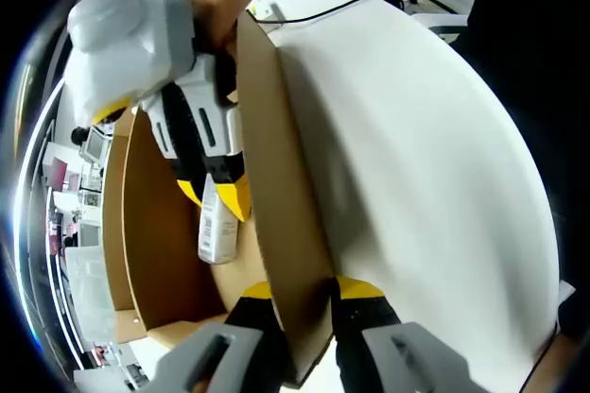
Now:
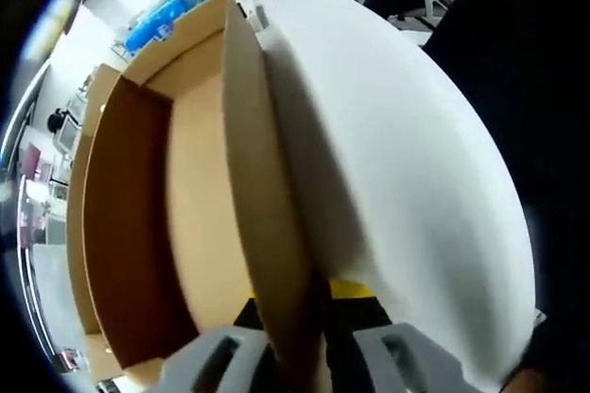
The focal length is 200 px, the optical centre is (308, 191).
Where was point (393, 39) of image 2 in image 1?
[403, 23]
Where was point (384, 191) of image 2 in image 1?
[407, 160]
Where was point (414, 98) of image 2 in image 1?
[428, 75]
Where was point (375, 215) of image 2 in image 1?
[401, 182]
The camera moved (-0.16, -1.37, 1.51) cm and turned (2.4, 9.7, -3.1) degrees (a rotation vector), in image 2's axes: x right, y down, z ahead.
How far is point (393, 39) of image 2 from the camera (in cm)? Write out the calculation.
Same point in image 1: (403, 23)
Lens distortion: too large to triangulate
Depth by eye ~ 15.5 cm
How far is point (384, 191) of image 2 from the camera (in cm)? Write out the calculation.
Same point in image 1: (407, 160)
Lens distortion: too large to triangulate
Depth by eye ~ 13.0 cm
